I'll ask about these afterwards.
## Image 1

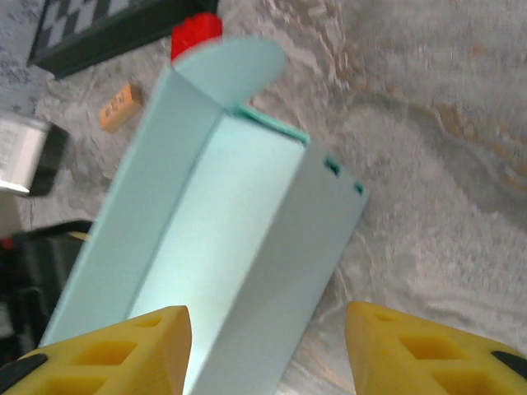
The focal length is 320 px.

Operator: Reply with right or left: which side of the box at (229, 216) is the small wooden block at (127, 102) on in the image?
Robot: left
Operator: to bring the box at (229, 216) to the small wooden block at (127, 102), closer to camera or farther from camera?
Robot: farther
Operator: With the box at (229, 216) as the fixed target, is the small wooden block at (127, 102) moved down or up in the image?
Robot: down
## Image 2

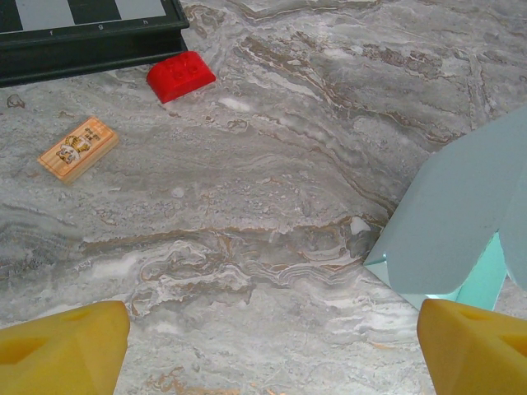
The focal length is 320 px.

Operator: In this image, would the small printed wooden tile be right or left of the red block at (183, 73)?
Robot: left
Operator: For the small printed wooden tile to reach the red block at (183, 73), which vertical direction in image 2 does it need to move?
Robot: up
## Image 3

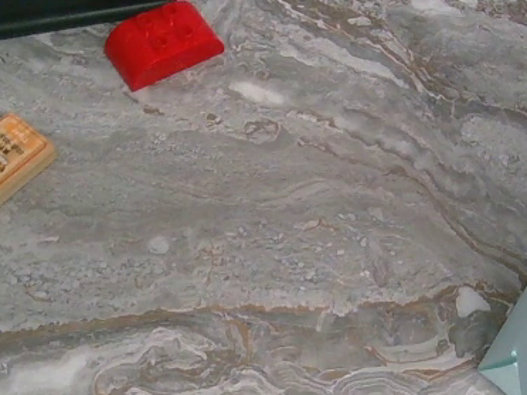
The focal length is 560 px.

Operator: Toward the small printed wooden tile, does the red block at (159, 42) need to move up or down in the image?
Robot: down
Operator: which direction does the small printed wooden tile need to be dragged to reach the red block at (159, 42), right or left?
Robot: right
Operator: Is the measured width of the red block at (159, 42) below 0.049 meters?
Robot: yep
